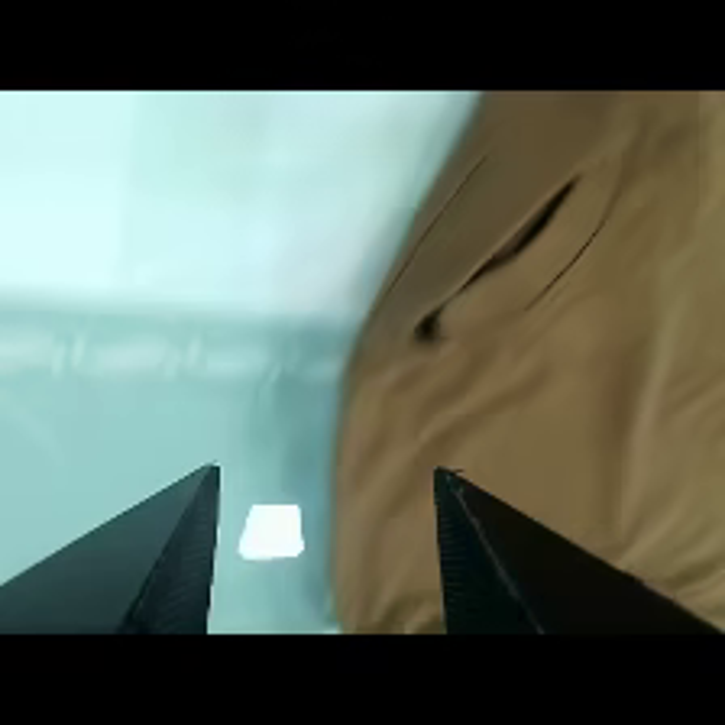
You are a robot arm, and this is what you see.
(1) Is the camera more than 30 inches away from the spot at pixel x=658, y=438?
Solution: no
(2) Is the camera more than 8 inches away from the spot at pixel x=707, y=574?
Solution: yes
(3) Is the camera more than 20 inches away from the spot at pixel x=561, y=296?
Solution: no
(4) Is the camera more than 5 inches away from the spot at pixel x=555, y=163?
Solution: yes
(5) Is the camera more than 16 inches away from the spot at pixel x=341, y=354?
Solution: no
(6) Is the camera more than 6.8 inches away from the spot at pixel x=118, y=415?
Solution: yes
